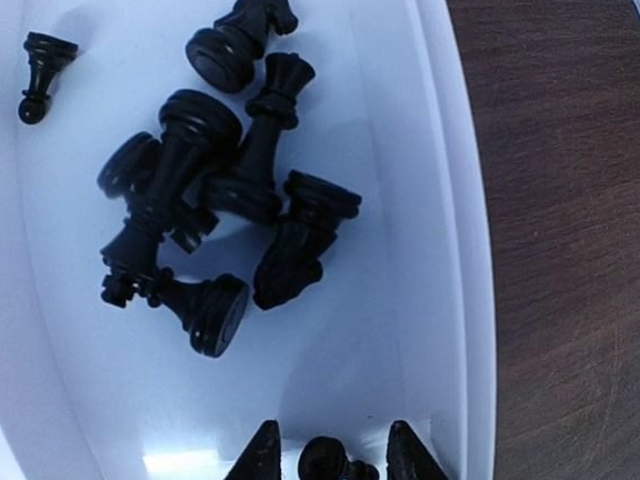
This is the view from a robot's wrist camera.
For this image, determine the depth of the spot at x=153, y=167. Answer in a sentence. The spot at x=153, y=167 lies at roughly 7.4 centimetres from the camera.
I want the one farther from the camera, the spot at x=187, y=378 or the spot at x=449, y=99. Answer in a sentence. Of the spot at x=187, y=378 and the spot at x=449, y=99, the more distant from the viewpoint is the spot at x=187, y=378.
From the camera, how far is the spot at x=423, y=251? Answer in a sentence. The camera sees the spot at x=423, y=251 at a depth of 7.2 centimetres.
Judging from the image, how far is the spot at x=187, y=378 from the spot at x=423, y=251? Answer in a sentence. The estimated distance from the spot at x=423, y=251 to the spot at x=187, y=378 is 6.9 centimetres.
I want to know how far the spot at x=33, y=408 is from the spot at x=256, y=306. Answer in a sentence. The segment joining the spot at x=33, y=408 and the spot at x=256, y=306 has a length of 8.3 centimetres.
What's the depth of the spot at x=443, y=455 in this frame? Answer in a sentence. As far as I can tell, the spot at x=443, y=455 is 7.3 centimetres from the camera.
